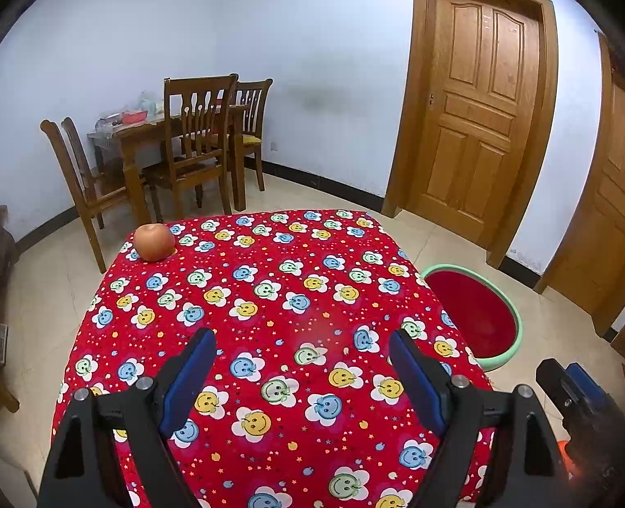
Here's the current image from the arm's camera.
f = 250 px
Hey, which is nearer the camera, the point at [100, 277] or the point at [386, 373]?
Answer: Comparing the point at [100, 277] and the point at [386, 373], the smaller distance from the camera belongs to the point at [386, 373].
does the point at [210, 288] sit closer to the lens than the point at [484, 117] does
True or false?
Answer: True
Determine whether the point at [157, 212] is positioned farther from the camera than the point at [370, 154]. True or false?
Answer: False
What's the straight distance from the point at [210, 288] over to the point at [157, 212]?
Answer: The Euclidean distance from the point at [210, 288] to the point at [157, 212] measures 141.8 cm.
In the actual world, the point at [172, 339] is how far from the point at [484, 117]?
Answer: The estimated distance from the point at [484, 117] to the point at [172, 339] is 194.6 cm.
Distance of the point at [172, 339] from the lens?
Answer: The point at [172, 339] has a depth from the camera of 26.2 cm.
